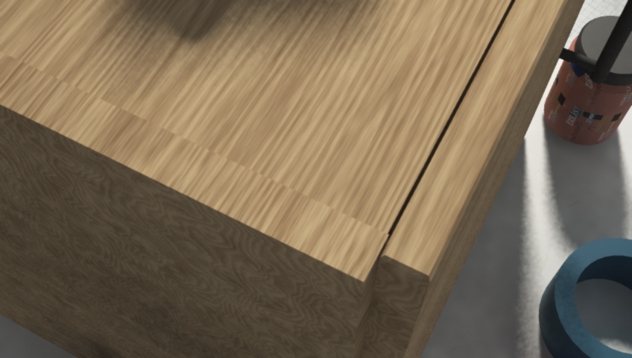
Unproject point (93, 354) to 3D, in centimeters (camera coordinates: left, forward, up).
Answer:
(15.4, 55.9, -12.2)

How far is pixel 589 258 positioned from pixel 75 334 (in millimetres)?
374

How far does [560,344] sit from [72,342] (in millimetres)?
353

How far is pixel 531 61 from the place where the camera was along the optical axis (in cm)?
23.2

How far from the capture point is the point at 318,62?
23.2cm

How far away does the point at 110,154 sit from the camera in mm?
216

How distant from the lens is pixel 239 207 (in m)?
0.209

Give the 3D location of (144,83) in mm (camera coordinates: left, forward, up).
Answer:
(49, 228, 27)

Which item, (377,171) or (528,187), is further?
(528,187)

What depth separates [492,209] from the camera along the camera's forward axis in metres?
0.681

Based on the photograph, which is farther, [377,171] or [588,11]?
[588,11]

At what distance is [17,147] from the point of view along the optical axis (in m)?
0.249

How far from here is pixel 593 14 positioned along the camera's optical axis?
5.241 ft

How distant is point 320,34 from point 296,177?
4.8 centimetres

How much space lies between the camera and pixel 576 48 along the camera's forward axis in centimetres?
64.0

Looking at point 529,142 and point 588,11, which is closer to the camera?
point 529,142

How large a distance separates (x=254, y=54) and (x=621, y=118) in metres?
0.526
